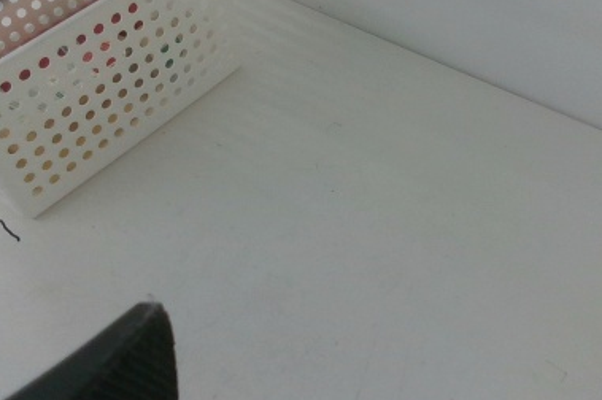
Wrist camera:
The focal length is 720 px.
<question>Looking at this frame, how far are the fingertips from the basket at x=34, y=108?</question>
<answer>Something like 0.444m.</answer>
